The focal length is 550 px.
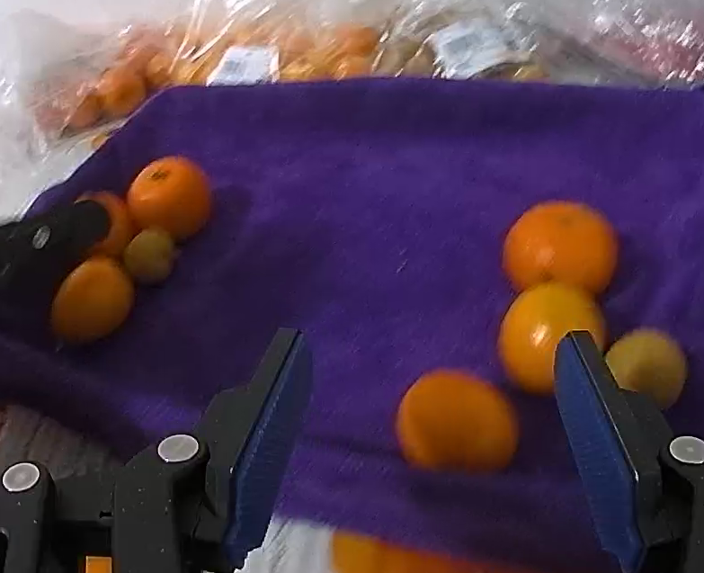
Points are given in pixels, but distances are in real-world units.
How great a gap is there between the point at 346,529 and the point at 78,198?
0.225 metres

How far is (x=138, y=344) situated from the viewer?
228 millimetres

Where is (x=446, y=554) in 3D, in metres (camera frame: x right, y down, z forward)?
(0.025, 0.080, 0.149)

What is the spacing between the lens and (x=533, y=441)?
163 mm

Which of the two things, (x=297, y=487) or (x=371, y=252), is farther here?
(x=371, y=252)

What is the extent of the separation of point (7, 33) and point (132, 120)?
0.159 metres

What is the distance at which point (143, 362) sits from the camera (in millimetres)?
221

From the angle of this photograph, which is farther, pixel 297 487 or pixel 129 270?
pixel 129 270

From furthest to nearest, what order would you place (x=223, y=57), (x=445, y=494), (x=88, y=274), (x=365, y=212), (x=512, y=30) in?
(x=223, y=57), (x=512, y=30), (x=365, y=212), (x=88, y=274), (x=445, y=494)

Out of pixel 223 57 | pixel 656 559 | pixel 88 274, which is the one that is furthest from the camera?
pixel 223 57

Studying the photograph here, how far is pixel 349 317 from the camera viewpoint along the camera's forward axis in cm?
21.7

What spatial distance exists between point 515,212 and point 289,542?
0.539ft

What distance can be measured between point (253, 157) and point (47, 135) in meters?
0.189

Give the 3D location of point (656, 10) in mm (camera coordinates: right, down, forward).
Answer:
(171, -153, 251)

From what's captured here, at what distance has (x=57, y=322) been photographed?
221mm

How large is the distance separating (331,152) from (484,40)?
11.4 cm

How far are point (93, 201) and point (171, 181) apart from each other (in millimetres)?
53

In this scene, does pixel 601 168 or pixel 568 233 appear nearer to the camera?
pixel 568 233

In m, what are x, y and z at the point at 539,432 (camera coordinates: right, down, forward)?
(0.058, 0.048, 0.165)

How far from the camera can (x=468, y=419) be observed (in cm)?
15.1

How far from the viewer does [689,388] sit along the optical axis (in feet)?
0.516

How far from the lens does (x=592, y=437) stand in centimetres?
8.7

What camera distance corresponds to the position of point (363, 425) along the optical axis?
18.4 centimetres
